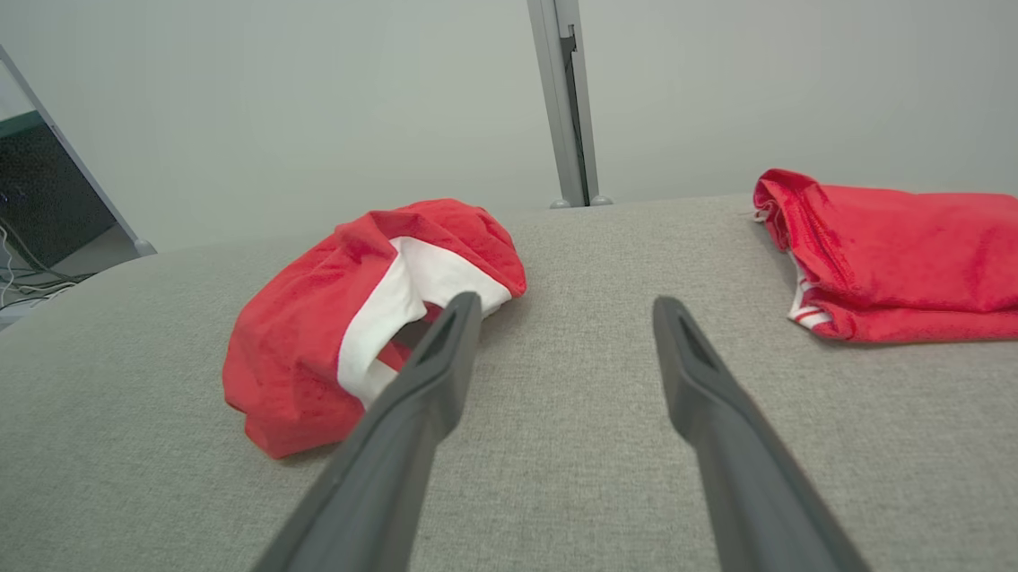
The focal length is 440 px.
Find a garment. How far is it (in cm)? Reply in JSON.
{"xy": [312, 362], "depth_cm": 19.8}
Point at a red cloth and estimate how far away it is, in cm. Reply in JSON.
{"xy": [926, 266], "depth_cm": 25.1}
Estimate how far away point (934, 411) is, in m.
0.200
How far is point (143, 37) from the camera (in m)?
0.669
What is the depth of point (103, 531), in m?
0.212
